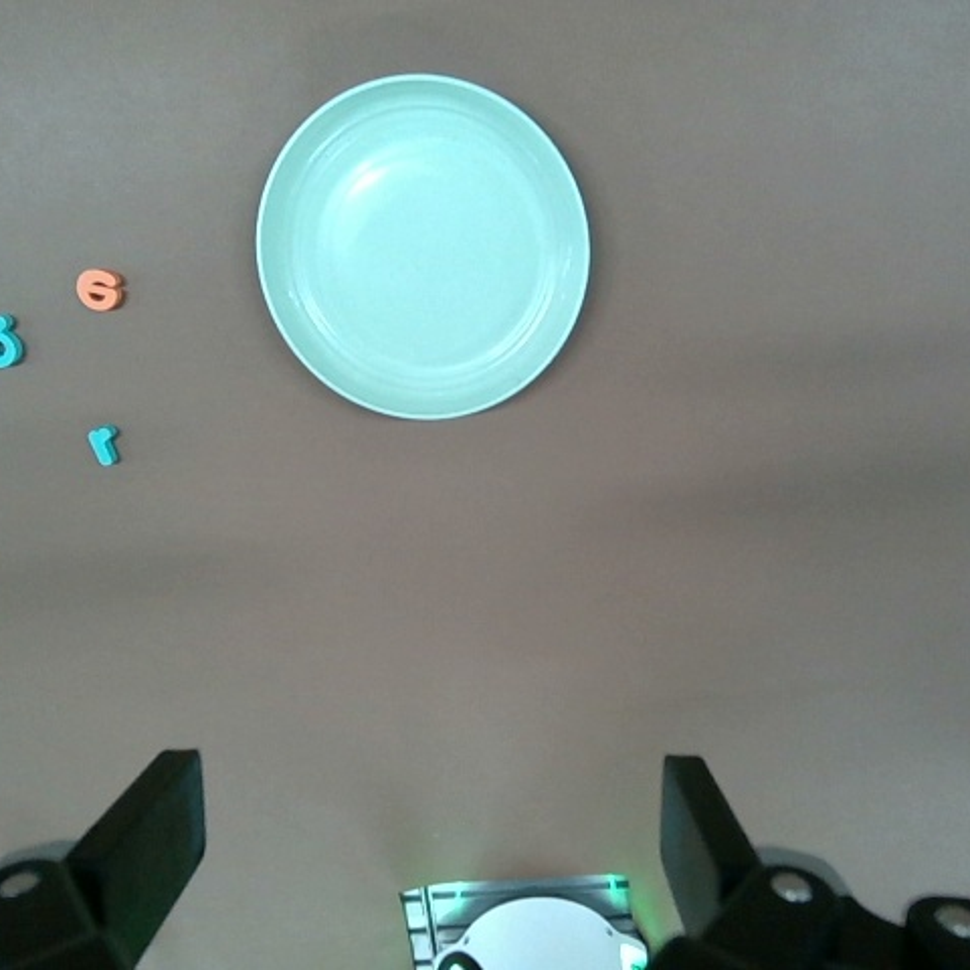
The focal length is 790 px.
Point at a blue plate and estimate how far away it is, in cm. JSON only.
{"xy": [427, 233], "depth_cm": 48.1}
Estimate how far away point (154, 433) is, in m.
0.531
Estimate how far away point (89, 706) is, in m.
0.610
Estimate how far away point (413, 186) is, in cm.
47.2
